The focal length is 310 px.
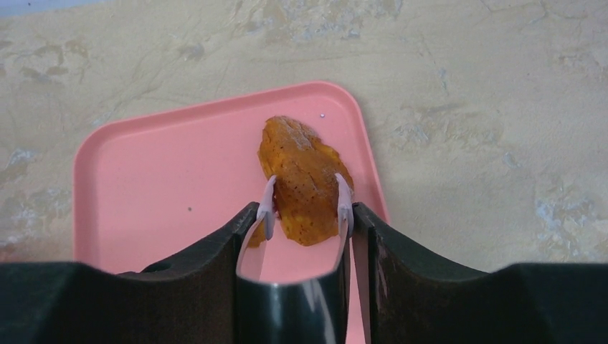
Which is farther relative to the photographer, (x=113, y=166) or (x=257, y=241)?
(x=113, y=166)

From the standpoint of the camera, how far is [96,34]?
27.5 cm

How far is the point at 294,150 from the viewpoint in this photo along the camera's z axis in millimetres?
194

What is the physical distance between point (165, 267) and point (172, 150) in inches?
7.44

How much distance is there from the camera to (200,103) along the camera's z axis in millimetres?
254

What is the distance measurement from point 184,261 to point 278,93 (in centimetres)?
18.8

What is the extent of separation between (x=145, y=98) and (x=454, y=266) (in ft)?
0.868

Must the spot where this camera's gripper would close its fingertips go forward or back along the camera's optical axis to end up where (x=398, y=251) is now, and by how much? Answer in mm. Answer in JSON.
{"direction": "back", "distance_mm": 63}

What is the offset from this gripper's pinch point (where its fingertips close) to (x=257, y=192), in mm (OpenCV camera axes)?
(-37, -4, 82)

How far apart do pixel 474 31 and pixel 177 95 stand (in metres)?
0.256

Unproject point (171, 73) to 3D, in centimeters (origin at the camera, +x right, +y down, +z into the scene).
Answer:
(-11.8, -8.8, 26.2)

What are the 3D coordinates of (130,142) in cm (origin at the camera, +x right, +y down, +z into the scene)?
(-14.2, -2.7, 24.5)

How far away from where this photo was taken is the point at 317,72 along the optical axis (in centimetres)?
25.7

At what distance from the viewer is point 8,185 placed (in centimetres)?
24.2

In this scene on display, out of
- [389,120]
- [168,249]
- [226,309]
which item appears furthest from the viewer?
[389,120]

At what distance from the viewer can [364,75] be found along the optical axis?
0.255 meters

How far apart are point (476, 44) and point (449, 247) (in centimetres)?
17.1

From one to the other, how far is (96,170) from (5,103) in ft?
0.359

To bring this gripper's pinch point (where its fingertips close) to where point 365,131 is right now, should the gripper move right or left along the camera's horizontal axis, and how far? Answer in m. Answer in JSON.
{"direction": "right", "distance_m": 0.042}

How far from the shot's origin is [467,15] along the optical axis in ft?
0.876

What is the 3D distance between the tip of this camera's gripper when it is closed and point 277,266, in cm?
8.6

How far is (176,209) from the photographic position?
9.08 inches

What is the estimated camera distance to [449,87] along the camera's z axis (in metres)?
0.251

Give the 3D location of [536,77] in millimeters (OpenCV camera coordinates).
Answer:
(185, -81, 250)

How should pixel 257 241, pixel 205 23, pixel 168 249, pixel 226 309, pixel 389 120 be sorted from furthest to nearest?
1. pixel 205 23
2. pixel 389 120
3. pixel 168 249
4. pixel 257 241
5. pixel 226 309

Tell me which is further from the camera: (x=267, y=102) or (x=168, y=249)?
(x=267, y=102)

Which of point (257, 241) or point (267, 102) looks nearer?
point (257, 241)
